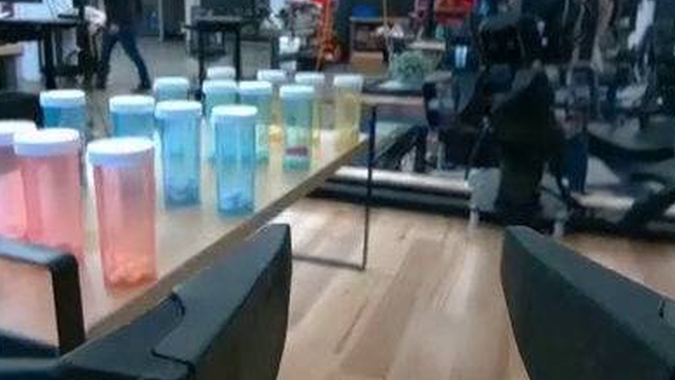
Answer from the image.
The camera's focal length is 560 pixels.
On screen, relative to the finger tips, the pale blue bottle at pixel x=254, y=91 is higher.
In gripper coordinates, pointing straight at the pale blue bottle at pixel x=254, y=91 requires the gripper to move down.
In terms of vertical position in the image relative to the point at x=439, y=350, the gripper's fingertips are further up.
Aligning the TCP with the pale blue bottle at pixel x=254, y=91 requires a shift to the left.
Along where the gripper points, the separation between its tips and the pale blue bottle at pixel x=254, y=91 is 13.1 inches.
